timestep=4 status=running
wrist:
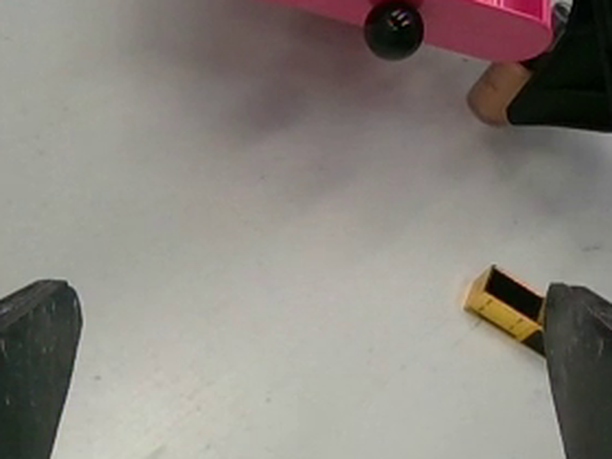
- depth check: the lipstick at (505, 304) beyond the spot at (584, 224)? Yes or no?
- No.
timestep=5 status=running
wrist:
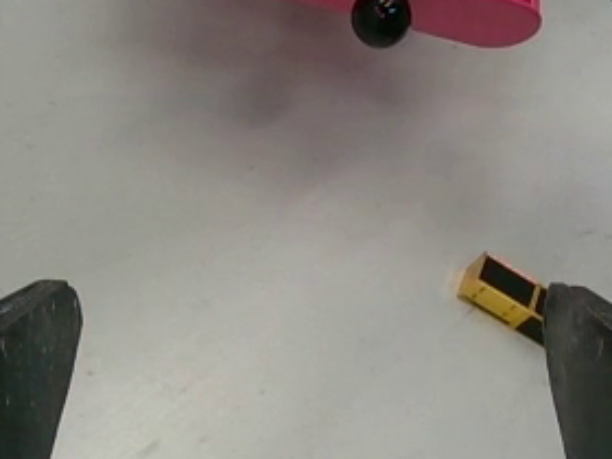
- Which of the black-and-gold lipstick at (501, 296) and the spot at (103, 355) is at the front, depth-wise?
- The spot at (103, 355) is the nearer one.
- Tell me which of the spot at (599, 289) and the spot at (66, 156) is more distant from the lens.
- I think the spot at (599, 289).
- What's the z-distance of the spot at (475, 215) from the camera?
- Approximately 21 inches.
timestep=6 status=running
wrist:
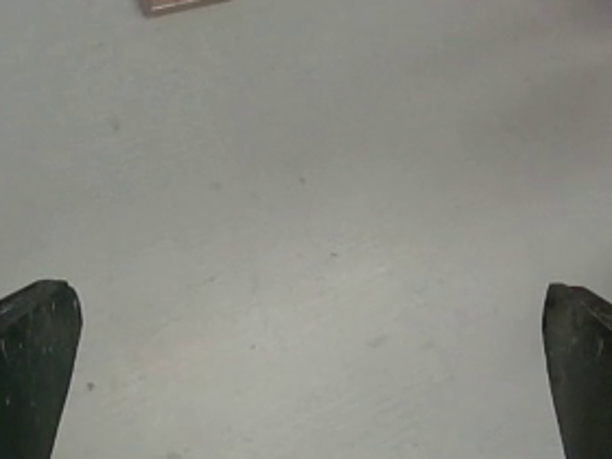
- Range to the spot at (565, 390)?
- Somewhere near 5 inches.
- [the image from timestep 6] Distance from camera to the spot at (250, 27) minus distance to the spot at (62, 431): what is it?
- The spot at (250, 27) is 3 inches farther back.
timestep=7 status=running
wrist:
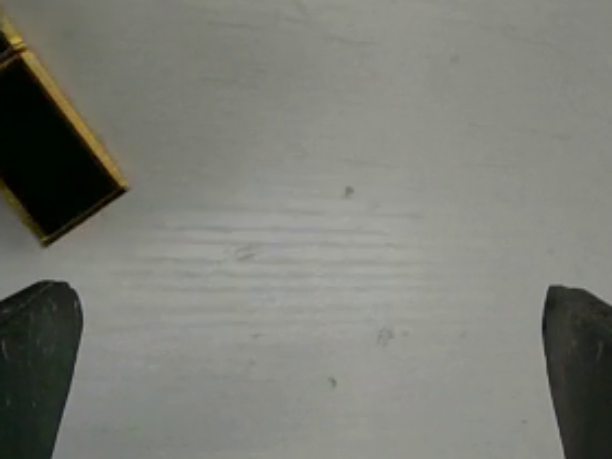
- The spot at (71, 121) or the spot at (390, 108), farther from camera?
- The spot at (390, 108) sits farther back.
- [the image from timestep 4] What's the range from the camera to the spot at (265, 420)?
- It's about 16 inches away.
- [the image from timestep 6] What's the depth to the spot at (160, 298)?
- It's roughly 15 inches from the lens.
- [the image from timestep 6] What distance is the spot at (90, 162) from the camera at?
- Its depth is about 15 inches.
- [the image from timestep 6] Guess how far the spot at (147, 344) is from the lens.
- It's roughly 14 inches from the lens.
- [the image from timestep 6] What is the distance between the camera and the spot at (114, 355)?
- That's 14 inches.
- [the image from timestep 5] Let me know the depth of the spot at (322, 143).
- Close to 20 inches.
